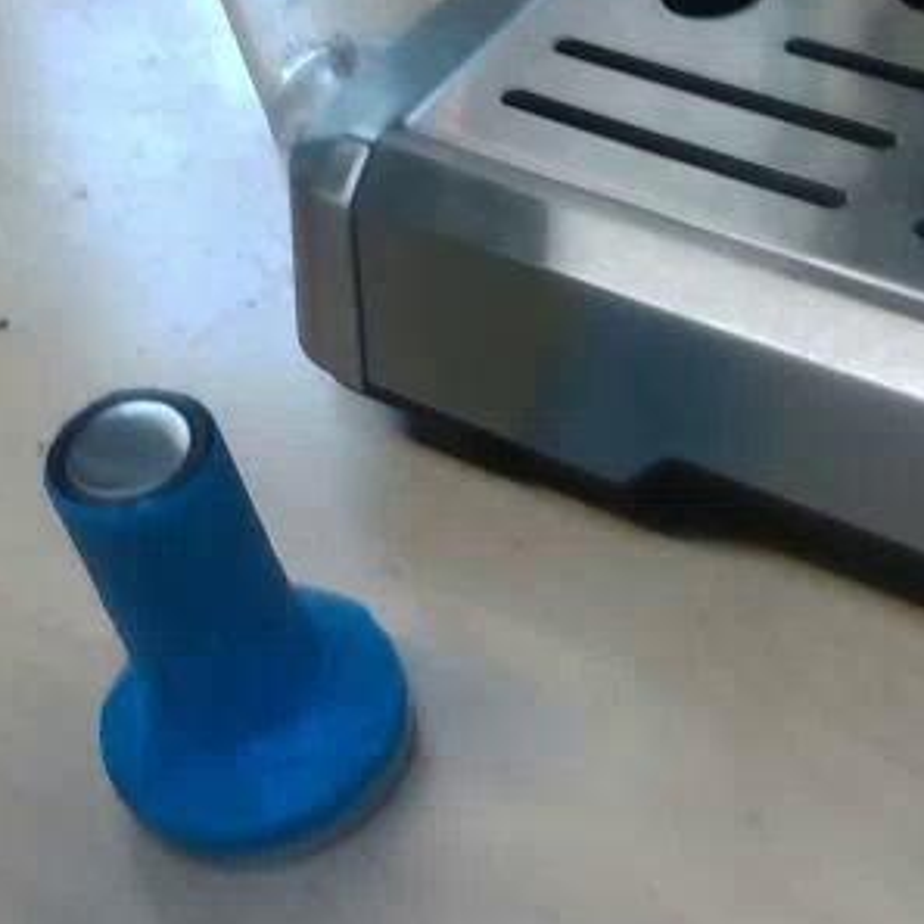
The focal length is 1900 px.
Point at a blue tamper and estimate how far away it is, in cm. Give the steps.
Pixel: (228, 661)
Edges: (187, 395), (283, 852)
Span in the image = sqrt((283 - 187)^2 + (852 - 395)^2) = 467 px
Physical span: about 7.3 cm
Distance from the camera = focal length * physical span / span in the image = 1900 * 7.3 / 467 = 29.7 cm
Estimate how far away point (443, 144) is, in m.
0.318
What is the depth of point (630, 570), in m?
0.333
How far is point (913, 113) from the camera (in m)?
0.306
